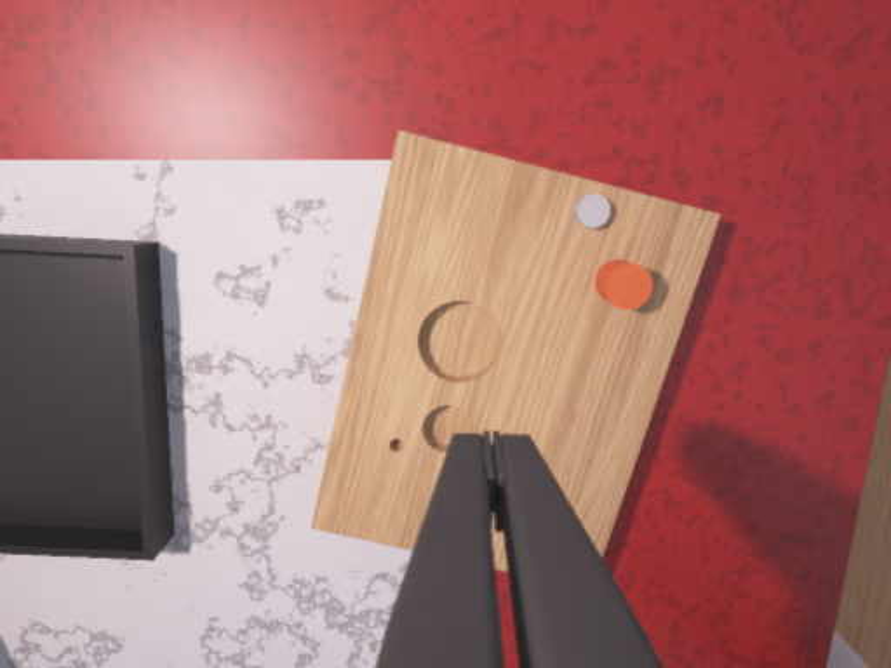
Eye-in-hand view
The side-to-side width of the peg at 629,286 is 2cm.
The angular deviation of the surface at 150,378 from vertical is 1°.
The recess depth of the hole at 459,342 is 1cm.
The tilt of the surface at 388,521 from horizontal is 0°.
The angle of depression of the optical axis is 77°.
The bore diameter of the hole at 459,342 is 4cm.
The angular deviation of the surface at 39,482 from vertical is 90°.
